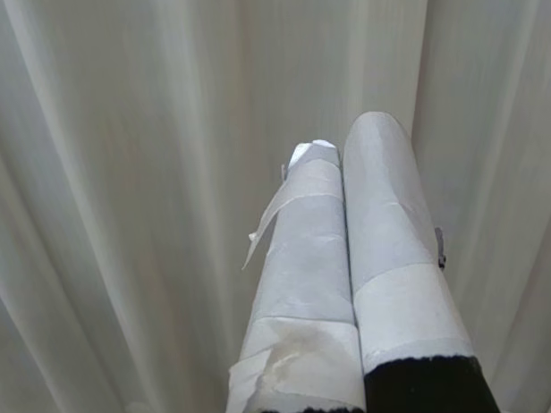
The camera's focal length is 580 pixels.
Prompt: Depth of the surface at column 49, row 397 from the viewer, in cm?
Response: The surface at column 49, row 397 sits about 108.6 cm away.

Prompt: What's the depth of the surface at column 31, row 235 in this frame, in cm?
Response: Estimated at 83.8 cm.

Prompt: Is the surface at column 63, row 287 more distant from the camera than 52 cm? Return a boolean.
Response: True

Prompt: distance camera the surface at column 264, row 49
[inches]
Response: Looks like 25.1 in.

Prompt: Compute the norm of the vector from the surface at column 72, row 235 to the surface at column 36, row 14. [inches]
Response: 14.3 in

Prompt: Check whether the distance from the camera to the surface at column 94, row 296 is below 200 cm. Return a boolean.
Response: True

